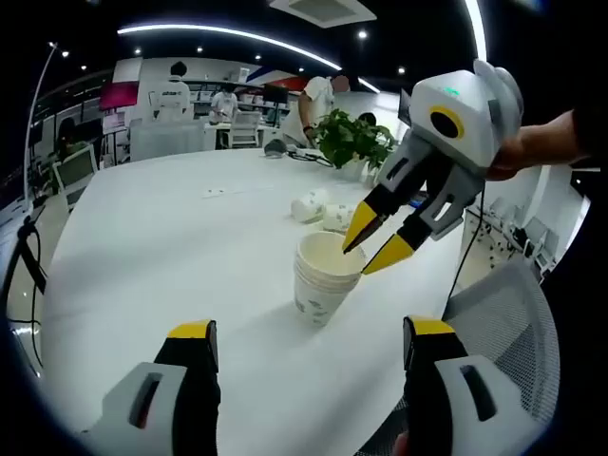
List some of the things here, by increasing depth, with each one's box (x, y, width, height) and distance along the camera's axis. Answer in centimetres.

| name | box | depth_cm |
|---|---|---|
| white paper cup | [294, 232, 73, 94] | 18.3 |
| white paper cup | [323, 204, 32, 29] | 43.5 |
| white paper cup | [291, 188, 38, 34] | 45.0 |
| green potted plant | [315, 108, 80, 62] | 72.9 |
| black computer monitor | [398, 88, 13, 38] | 166.2 |
| gray mesh chair | [222, 112, 39, 36] | 268.3 |
| black computer monitor | [262, 85, 27, 19] | 336.0 |

